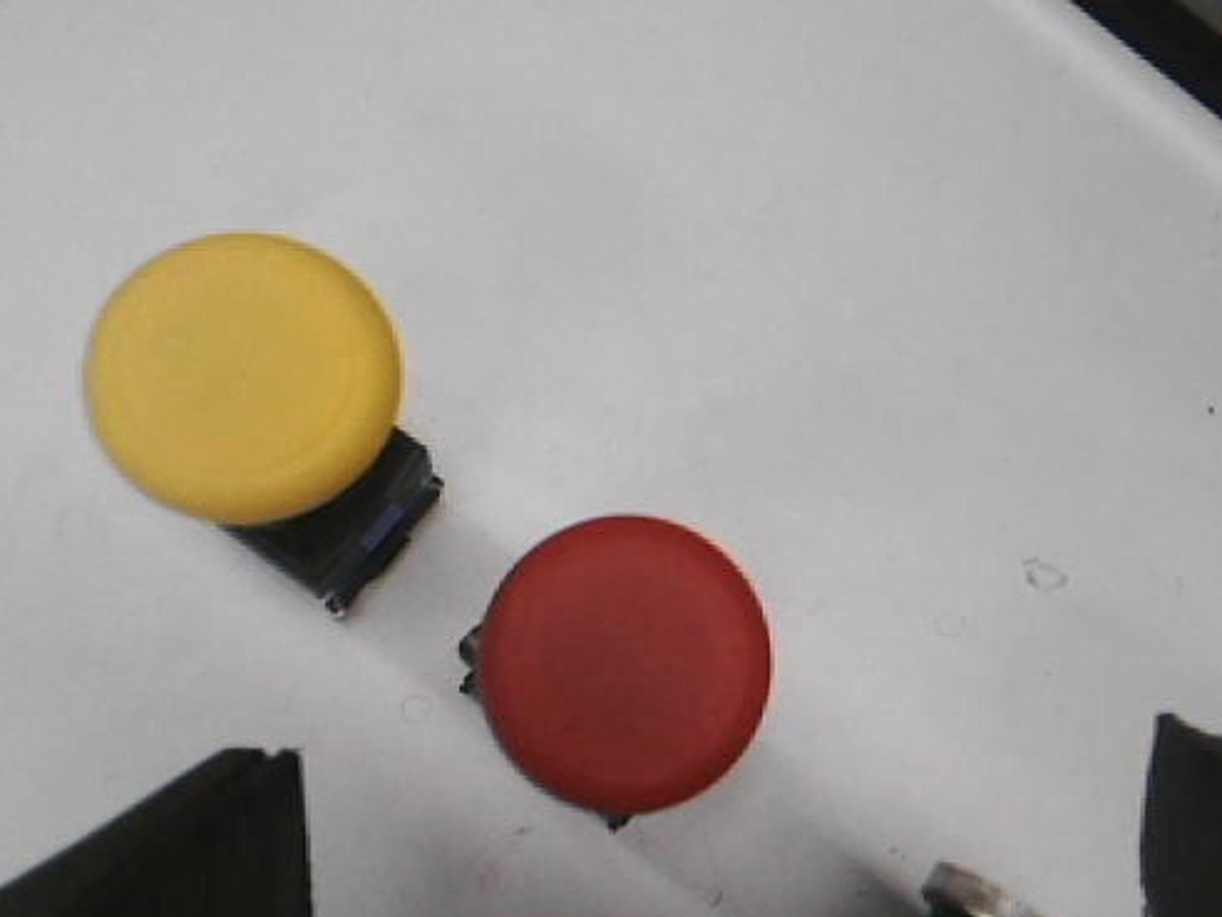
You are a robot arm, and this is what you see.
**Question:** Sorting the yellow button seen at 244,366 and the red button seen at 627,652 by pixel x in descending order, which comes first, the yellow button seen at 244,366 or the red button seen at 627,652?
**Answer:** The red button

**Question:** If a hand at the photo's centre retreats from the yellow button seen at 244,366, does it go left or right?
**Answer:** Right

